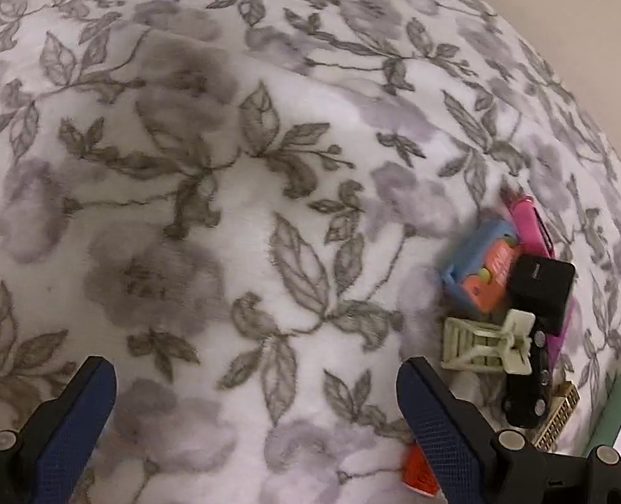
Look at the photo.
how far is it the spot at pixel [42, 324] to the spot at pixel [445, 325]
A: 22.6 centimeters
B: 48.7 centimeters
C: 10.5 centimeters
A: 22.6 centimeters

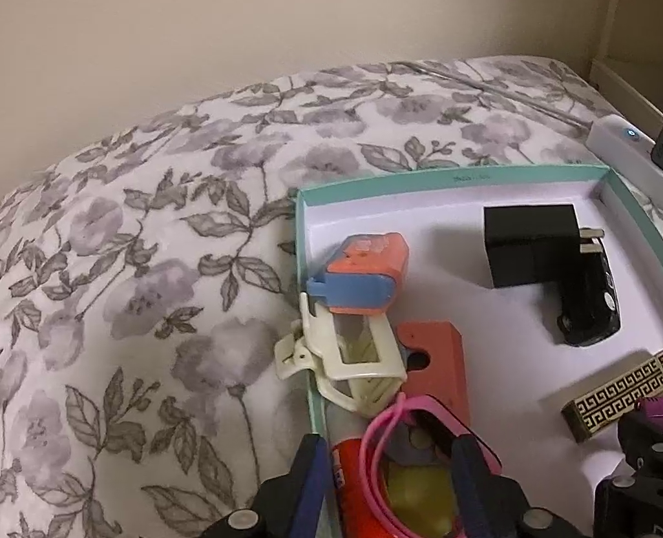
how far is it the spot at pixel [355, 378] to the spot at pixel [386, 261]
A: 1.2 centimeters
B: 5.8 centimeters
C: 2.7 centimeters
D: 0.6 centimeters
B: 5.8 centimeters

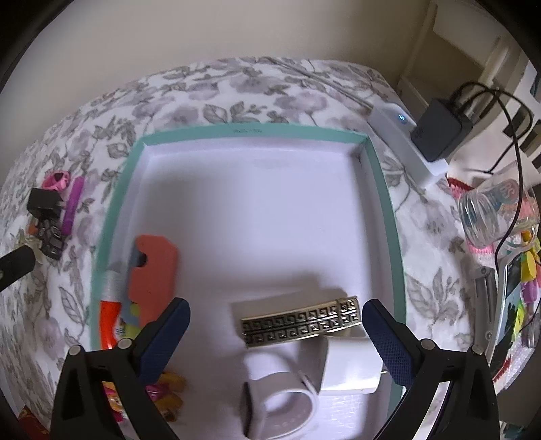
how far is it the spot at pixel [293, 332] to the spot at pixel [177, 382]
A: 2.5 centimeters
B: 6.0 centimeters
C: 3.9 centimeters
D: 9.1 centimeters
D: 9.1 centimeters

